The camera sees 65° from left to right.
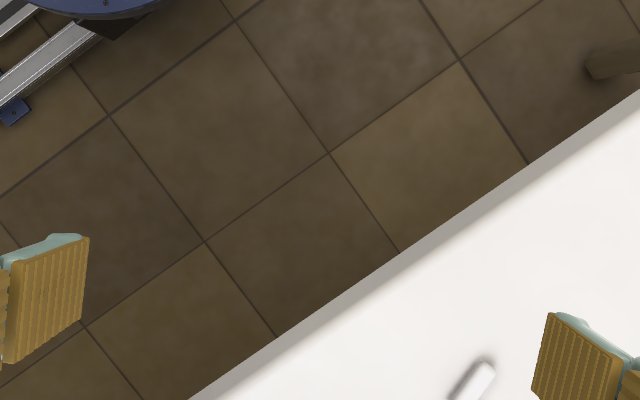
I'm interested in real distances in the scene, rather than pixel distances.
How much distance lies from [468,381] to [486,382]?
0.036 ft

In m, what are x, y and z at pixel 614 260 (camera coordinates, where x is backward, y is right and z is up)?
(-0.322, 0.188, -0.039)

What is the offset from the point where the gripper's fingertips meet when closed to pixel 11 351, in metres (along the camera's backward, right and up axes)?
(0.043, -0.091, -0.002)

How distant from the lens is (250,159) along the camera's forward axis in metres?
1.03

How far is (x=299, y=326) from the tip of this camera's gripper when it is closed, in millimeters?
175

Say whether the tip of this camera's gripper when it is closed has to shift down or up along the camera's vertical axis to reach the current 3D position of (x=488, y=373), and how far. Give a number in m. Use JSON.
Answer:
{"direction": "down", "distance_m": 0.067}

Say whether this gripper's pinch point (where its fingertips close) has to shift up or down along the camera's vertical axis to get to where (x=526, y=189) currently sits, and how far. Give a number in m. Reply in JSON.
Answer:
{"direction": "up", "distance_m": 0.051}

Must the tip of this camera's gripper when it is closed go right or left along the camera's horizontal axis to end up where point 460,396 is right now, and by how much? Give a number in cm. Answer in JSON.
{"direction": "right", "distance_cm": 9.3}

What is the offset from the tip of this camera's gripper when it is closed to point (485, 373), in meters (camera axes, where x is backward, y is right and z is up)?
(-0.127, 0.108, -0.067)

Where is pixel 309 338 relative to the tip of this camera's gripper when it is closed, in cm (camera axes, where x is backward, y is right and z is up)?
(-13.7, -0.5, -4.7)

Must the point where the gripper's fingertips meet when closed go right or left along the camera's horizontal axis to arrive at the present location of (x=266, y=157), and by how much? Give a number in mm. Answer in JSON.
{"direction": "left", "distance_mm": 107}

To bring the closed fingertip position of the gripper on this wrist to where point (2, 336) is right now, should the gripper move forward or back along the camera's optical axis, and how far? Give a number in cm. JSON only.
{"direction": "back", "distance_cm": 5.2}

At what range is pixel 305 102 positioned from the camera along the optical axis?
1.02 meters

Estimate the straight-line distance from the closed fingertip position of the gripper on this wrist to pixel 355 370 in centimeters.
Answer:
15.4

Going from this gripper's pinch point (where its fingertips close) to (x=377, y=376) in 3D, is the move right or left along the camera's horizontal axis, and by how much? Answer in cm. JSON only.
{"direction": "right", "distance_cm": 4.0}

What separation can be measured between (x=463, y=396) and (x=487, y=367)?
2.4 cm

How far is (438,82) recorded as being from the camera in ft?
3.32

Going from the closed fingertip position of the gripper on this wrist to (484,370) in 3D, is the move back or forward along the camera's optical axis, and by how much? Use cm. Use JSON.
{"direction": "forward", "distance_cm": 12.7}

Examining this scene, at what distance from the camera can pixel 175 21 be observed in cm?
99.8
